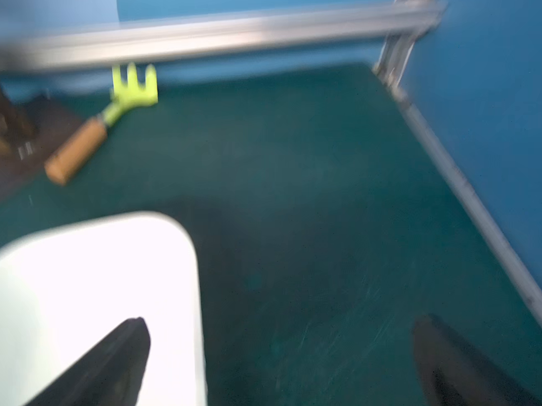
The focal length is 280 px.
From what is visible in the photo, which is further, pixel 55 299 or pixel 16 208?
pixel 16 208

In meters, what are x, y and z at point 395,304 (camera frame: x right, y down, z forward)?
(0.116, 0.086, 0.265)

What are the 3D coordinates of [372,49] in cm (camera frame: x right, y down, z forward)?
(18.3, -25.8, 48.6)

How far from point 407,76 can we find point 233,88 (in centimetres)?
30.3

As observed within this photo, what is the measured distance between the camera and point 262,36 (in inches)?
15.32

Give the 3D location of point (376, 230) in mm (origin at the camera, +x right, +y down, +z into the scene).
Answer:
(115, 26, 307)

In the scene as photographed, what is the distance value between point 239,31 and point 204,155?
174mm

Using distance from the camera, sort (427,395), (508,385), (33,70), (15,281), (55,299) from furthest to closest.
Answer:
(33,70) > (55,299) > (15,281) > (427,395) > (508,385)

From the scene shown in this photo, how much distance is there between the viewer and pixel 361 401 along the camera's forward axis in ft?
0.744

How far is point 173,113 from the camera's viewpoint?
0.422 m

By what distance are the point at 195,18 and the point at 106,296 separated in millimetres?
351

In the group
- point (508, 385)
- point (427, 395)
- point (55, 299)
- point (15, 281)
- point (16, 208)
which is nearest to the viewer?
point (508, 385)

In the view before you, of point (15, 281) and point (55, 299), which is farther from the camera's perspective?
point (55, 299)

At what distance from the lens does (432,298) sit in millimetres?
267

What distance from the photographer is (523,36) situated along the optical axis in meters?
0.278

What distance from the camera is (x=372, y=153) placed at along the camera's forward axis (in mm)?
368

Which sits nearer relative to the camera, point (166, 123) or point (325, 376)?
point (325, 376)

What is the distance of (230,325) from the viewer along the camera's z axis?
0.846ft

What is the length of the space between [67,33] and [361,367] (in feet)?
1.686

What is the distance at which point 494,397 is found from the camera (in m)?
0.066

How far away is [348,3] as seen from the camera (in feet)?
1.324

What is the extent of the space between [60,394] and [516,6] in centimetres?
44.0
